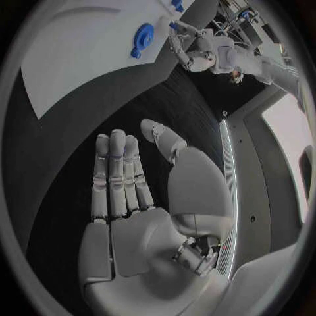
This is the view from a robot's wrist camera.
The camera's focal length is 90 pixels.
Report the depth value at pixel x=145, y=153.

640 millimeters

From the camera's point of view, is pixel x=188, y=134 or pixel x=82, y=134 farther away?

Pixel x=188, y=134

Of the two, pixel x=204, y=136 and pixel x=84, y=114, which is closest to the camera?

Pixel x=84, y=114

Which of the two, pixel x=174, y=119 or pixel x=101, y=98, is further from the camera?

Pixel x=174, y=119

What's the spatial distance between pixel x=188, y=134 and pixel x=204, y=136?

475 millimeters

